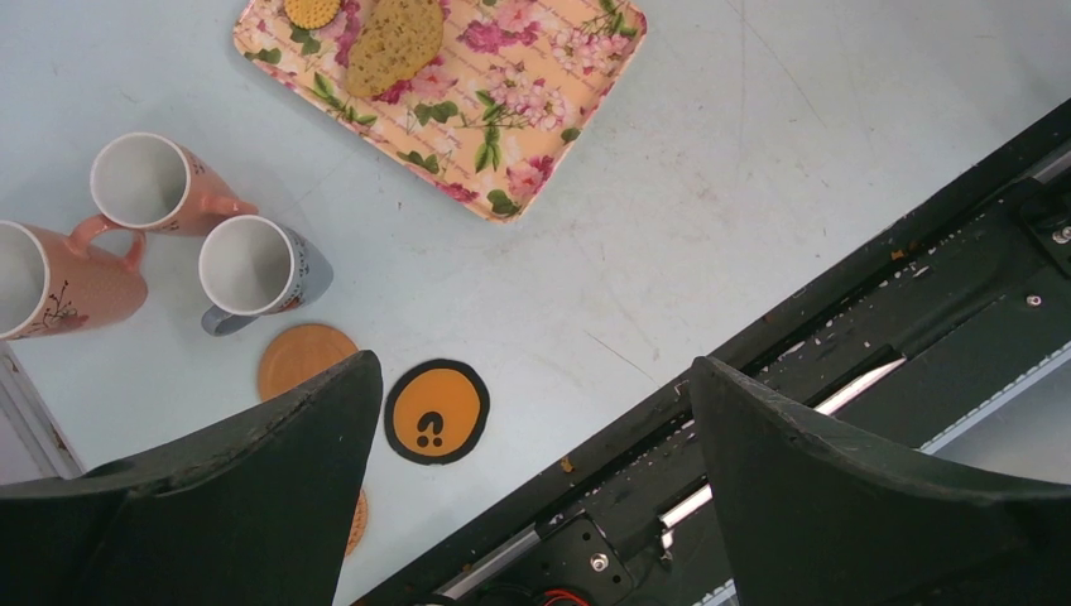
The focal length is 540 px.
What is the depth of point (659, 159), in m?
0.447
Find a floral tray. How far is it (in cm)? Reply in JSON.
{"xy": [478, 123], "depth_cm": 45.1}
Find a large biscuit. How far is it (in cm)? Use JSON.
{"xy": [399, 41], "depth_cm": 43.6}
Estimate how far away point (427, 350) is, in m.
0.448
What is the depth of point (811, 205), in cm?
43.9
